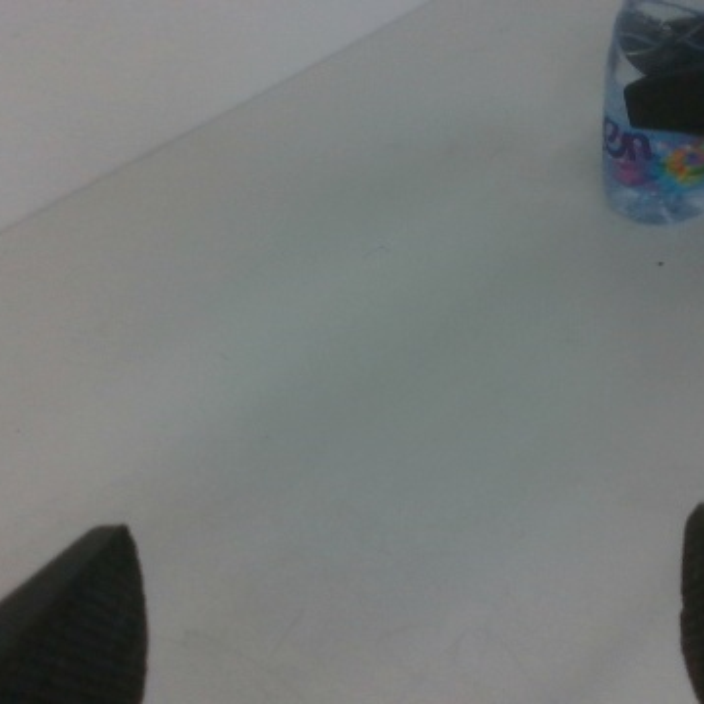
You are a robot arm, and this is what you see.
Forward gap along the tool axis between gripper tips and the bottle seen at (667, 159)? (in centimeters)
34.8
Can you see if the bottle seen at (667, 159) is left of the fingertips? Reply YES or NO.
NO
